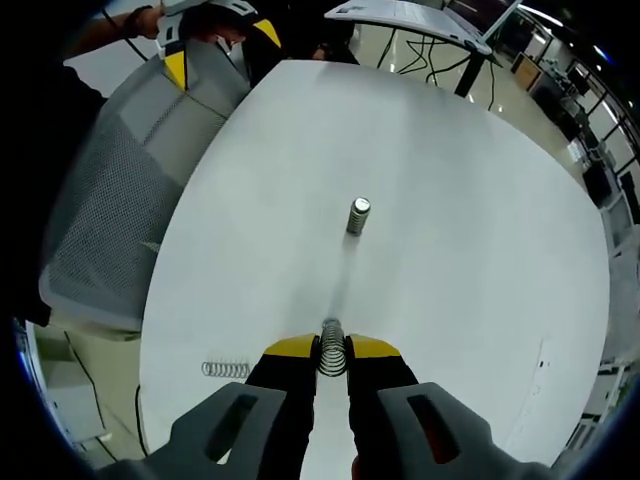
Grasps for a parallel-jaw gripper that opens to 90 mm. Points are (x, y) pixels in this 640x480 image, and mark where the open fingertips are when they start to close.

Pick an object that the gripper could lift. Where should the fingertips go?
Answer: [[337, 213], [375, 226]]

